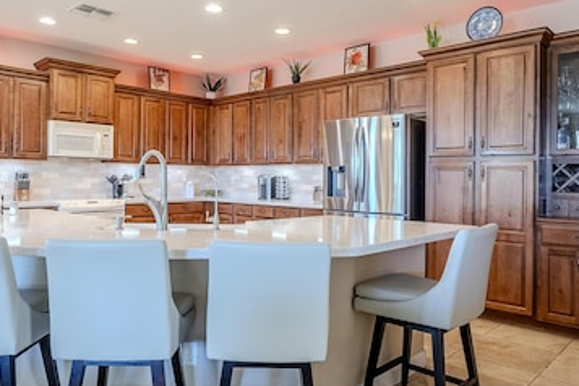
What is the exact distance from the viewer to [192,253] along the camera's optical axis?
5.90ft

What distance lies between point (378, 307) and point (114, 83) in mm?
4599

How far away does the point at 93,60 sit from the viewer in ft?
19.1

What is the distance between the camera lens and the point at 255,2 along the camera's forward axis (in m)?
4.07

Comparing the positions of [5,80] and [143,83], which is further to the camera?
[143,83]

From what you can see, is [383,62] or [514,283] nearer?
[514,283]

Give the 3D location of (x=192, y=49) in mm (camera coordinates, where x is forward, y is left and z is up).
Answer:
(5551, 1146, 1682)

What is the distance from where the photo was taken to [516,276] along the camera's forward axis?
392 cm

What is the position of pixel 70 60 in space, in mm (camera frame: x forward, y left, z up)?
(5435, 2540, 1533)

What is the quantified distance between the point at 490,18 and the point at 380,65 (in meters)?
1.38

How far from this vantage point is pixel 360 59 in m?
5.36

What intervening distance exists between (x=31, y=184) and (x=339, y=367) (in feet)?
14.5

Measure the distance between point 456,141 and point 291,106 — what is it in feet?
7.33

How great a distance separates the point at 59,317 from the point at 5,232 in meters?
0.88

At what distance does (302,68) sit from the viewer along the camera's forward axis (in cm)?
603

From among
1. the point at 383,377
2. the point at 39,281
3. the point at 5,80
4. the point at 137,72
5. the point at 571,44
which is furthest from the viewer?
the point at 137,72

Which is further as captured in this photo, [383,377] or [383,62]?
[383,62]

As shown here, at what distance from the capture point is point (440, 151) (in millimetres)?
4356

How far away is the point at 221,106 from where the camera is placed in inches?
264

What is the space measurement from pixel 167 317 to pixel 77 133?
4.28m

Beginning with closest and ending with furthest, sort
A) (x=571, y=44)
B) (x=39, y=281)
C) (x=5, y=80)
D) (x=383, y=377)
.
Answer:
(x=39, y=281) < (x=383, y=377) < (x=571, y=44) < (x=5, y=80)

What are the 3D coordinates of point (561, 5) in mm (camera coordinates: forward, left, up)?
(4108, -2275, 1575)

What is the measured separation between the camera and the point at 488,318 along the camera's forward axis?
4.18 metres
